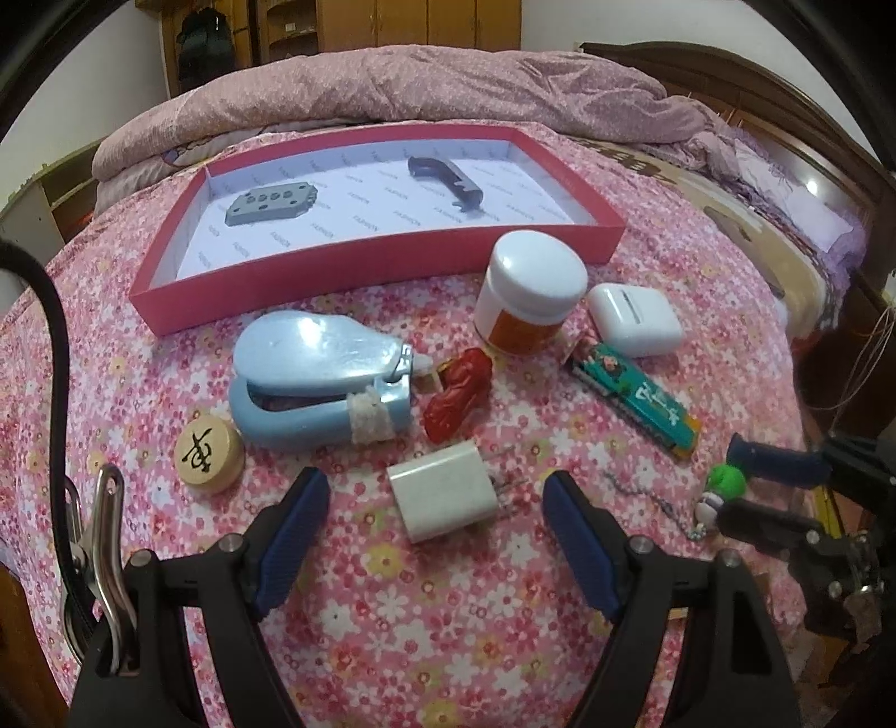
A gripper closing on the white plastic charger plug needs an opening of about 2.9 cm.
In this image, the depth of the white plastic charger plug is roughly 9.6 cm.
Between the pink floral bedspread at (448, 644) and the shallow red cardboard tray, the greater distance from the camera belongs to the shallow red cardboard tray.
